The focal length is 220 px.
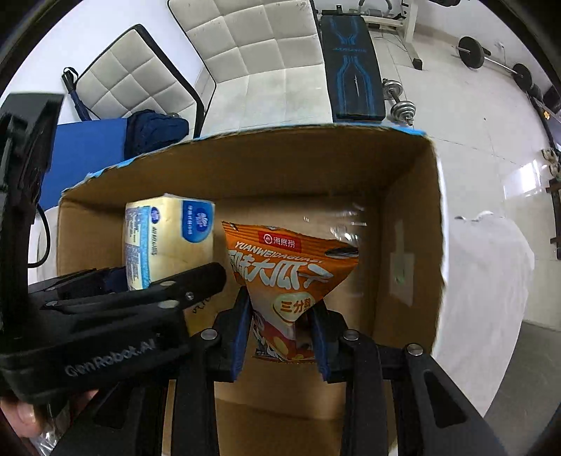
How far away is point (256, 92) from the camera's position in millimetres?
575

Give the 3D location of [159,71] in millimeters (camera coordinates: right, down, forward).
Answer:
(-389, -538, 458)

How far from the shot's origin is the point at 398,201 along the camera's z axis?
0.429 feet

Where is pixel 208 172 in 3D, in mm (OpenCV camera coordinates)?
(-49, -46, 139)

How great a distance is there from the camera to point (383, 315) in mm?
146

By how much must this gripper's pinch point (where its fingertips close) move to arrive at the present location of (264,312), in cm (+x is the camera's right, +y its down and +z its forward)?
(-0.9, 0.0, -2.6)

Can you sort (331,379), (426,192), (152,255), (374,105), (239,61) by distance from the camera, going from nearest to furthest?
(331,379) < (426,192) < (152,255) < (239,61) < (374,105)

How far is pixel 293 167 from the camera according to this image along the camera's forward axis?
132 mm

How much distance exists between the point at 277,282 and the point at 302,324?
1.07 inches

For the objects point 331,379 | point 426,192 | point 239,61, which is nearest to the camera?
point 331,379

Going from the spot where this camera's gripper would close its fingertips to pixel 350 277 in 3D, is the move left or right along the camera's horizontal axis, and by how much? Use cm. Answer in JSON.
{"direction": "right", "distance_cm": 6.0}

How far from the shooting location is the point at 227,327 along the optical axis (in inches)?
3.29

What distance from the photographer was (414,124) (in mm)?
815

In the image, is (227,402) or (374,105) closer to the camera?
(227,402)

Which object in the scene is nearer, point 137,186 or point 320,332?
point 320,332

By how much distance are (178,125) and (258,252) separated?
732 millimetres

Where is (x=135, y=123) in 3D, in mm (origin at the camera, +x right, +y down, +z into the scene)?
(-525, -416, 572)

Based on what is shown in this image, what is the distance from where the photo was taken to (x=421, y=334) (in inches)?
3.19

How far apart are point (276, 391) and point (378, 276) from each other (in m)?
0.16

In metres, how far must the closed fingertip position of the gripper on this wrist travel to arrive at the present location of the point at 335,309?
0.08

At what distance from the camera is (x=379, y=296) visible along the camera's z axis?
16.2 centimetres

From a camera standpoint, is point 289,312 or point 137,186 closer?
point 289,312

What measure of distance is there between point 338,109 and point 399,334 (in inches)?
37.10

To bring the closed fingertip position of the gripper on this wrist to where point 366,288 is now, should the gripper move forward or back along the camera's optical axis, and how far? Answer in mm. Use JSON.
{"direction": "forward", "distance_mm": 45}

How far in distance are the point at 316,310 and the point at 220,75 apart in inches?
31.62

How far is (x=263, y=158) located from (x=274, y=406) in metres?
0.24

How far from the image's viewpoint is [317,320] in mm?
90
